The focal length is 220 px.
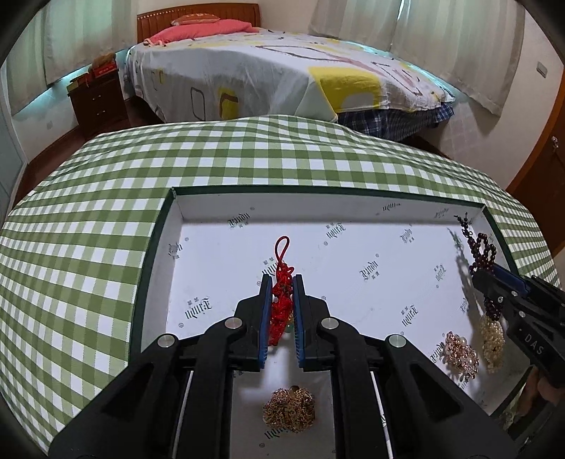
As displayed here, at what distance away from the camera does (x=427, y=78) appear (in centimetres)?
92.6

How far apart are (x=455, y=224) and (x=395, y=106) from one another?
0.473 meters

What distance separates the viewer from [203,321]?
12.1cm

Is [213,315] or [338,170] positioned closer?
[213,315]

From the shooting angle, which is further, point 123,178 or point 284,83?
point 284,83

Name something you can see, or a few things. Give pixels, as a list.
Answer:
- pearl string (493, 339)
- red knotted cord charm (281, 300)
- nightstand (99, 102)
- dark red bead string (482, 254)

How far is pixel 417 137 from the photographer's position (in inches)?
52.60

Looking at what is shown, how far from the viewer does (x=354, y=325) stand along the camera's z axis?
0.424 feet

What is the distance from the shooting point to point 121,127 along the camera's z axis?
1221 mm

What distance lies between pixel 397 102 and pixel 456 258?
1.736 ft

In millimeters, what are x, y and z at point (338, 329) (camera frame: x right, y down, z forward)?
(19, 36, 69)

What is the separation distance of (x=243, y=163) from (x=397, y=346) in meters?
0.205

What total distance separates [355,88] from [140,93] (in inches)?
58.88

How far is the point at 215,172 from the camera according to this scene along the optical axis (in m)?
0.204

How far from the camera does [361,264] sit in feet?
0.514

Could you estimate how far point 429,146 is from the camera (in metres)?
1.302

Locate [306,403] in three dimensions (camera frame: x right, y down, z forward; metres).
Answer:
(0.013, 0.097, 0.090)
